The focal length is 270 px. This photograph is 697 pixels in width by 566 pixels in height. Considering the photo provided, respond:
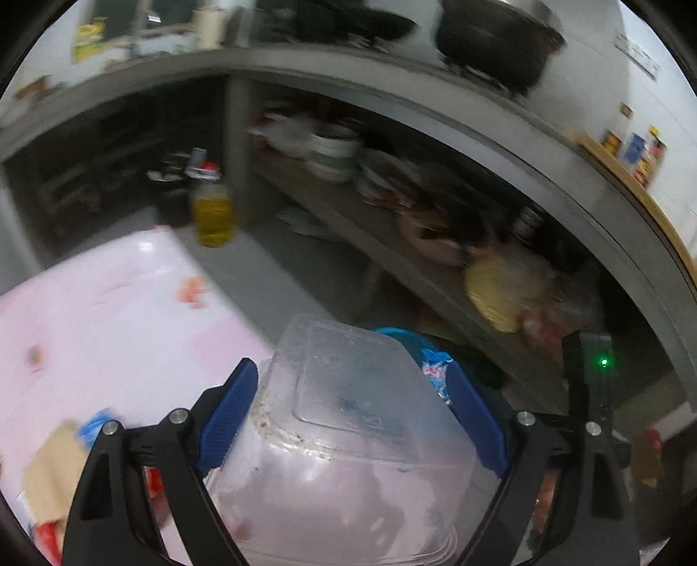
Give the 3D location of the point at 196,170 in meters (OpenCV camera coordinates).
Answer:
(-0.526, -0.430, 0.755)

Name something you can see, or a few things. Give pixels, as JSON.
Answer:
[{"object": "clear plastic food container", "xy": [349, 418]}, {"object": "pink tabletop", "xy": [109, 314]}]

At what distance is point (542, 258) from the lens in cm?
49.6

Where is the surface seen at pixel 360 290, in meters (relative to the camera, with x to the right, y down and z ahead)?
(0.046, -0.015, 0.996)

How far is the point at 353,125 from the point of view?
2.903ft

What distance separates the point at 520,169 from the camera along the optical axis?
0.947 ft

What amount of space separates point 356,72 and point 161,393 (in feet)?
1.75

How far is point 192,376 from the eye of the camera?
234mm

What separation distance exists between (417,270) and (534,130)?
39.8 centimetres

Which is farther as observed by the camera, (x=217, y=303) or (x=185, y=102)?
(x=185, y=102)

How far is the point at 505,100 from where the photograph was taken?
23.2 cm

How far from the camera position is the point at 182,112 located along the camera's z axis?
833 mm

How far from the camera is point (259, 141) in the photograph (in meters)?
0.78

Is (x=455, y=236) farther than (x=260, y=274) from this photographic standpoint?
No

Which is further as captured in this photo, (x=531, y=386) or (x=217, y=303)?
(x=531, y=386)

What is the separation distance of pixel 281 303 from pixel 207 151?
840 mm

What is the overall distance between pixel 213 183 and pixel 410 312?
85.7 cm

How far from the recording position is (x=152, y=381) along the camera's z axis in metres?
0.22
